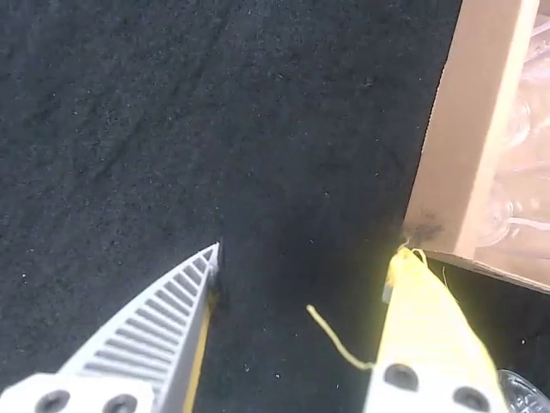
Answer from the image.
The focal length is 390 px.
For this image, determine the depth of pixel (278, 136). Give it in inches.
7.8 in, roughly.
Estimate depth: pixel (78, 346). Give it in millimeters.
Roughly 180 mm from the viewpoint.
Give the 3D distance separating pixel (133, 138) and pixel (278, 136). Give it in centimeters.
About 7.1 cm.
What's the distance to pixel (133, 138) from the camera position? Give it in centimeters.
Close to 18.8 cm.
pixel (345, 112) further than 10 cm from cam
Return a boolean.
true
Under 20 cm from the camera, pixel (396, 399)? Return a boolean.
true
